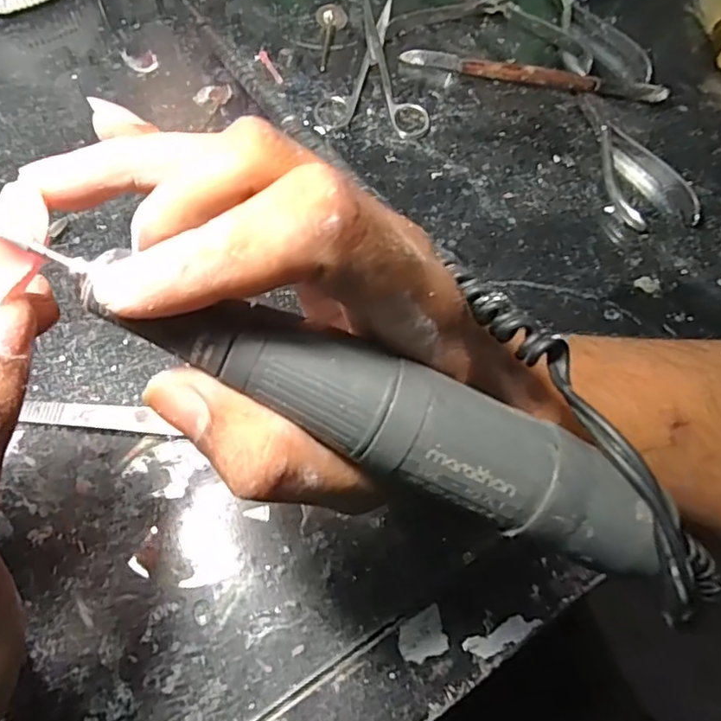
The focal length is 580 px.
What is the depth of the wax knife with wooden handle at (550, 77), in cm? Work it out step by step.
Opposite edges: (399, 55), (668, 97)
Physical size ≈ 18.4 cm
Apparent size = √((668 - 399)² + (97 - 55)²) = 272 px
Distance from the camera = focal length · physical size / apparent size = 580 · 18.4 / 272 = 39.2 cm
